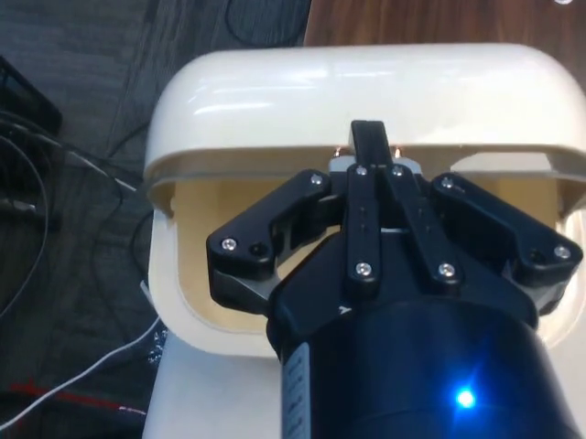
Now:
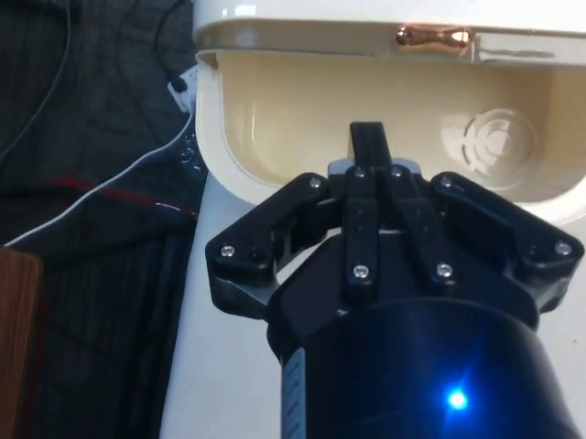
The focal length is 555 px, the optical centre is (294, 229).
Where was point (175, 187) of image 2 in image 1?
[141, 387]
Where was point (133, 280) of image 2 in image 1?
out of view
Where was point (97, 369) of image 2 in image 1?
out of view
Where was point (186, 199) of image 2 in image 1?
hidden
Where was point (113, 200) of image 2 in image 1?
[74, 407]
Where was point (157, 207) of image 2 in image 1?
[120, 411]
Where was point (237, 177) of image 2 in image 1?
[191, 326]
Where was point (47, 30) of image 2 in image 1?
[25, 238]
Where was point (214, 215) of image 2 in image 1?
[171, 386]
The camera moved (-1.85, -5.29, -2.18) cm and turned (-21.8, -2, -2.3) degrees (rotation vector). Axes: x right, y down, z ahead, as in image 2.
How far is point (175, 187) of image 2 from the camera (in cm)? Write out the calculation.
Match in image 1: (141, 387)
Lens distortion: small
Corrected for the turn = (141, 387) rotated by (21.8, 2, 2.3) degrees = (164, 166)
Shift in y = 166 - 187 = -21 px
Pixels from centre = 166 - 229 = -63 px
Depth = (focal length × move down - pixels from centre × move ahead) / shift = (555 × (-5.29) - (-63) × (-2.18)) / (-21) = (-2935.95 - 137.34) / (-21) = -3073.29 / (-21) = 146.3 cm
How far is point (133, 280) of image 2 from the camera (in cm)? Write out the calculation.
Match in image 1: out of view, so can't triangulate
Depth ≈ 148.1 cm
